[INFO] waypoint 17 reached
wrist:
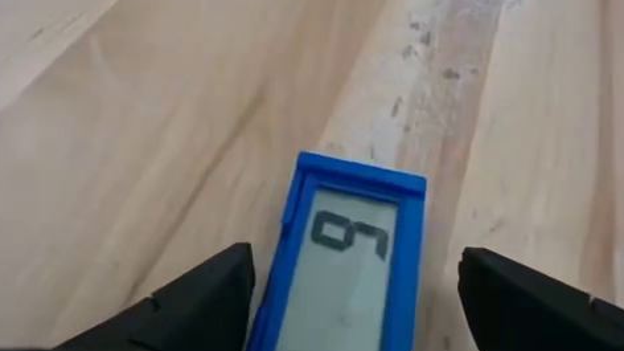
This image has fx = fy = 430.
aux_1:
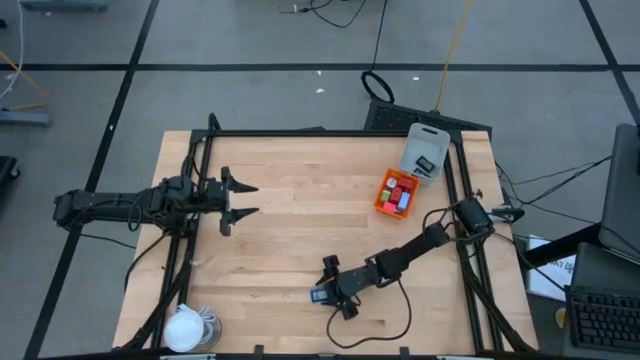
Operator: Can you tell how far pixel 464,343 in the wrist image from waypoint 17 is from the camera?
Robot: Approx. 9.4 centimetres.
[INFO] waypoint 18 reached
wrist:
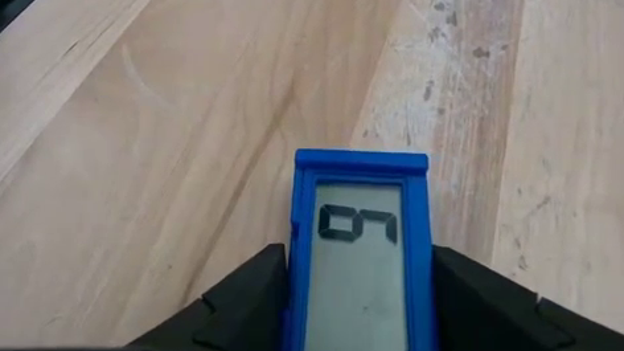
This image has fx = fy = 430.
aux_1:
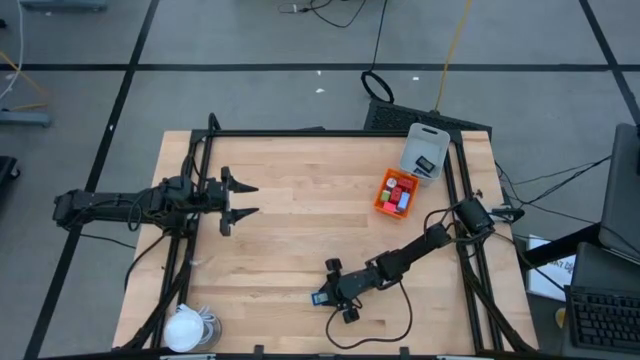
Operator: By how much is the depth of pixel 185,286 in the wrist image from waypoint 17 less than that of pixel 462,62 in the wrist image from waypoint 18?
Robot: 5.5 centimetres.
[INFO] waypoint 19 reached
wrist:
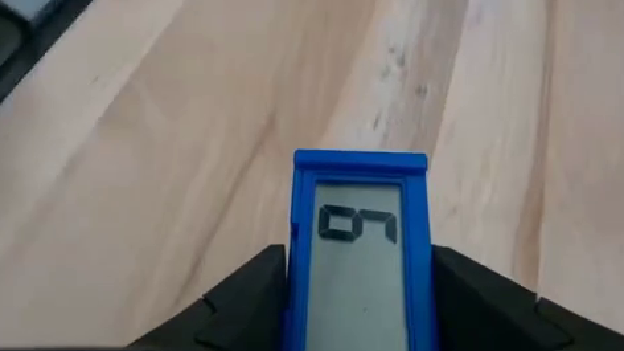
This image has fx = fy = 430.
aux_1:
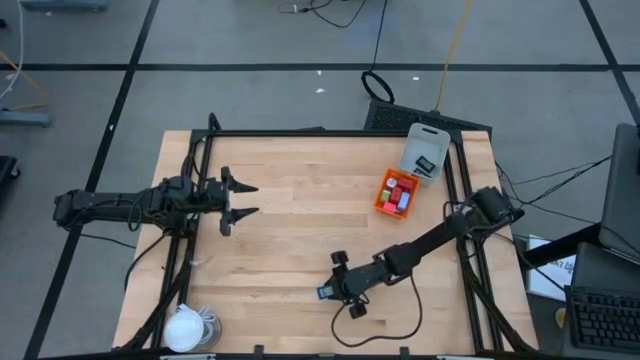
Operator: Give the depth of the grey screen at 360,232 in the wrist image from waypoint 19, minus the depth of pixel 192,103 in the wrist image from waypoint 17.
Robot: -2.1 centimetres.
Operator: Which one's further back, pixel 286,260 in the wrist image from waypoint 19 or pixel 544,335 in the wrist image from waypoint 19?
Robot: Pixel 286,260 in the wrist image from waypoint 19.
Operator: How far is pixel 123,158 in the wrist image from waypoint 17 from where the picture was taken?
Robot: Approx. 11.1 centimetres.
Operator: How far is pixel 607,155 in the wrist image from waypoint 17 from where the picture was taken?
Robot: Approx. 12.4 centimetres.
